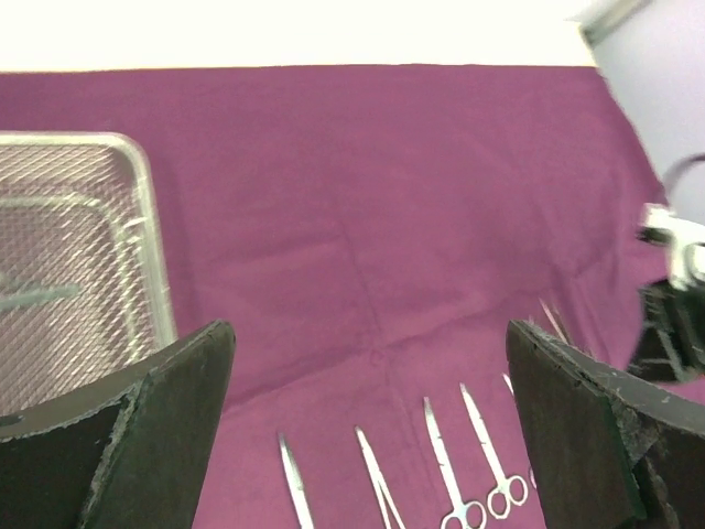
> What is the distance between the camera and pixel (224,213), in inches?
Around 17 inches.
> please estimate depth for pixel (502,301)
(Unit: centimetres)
54 centimetres, roughly.
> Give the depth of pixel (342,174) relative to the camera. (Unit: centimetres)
The camera is 50 centimetres from pixel (342,174).
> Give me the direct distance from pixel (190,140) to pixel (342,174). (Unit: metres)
My estimate is 0.15 metres.
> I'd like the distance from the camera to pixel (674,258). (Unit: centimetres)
Roughly 45 centimetres.
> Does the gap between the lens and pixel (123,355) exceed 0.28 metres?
Yes.
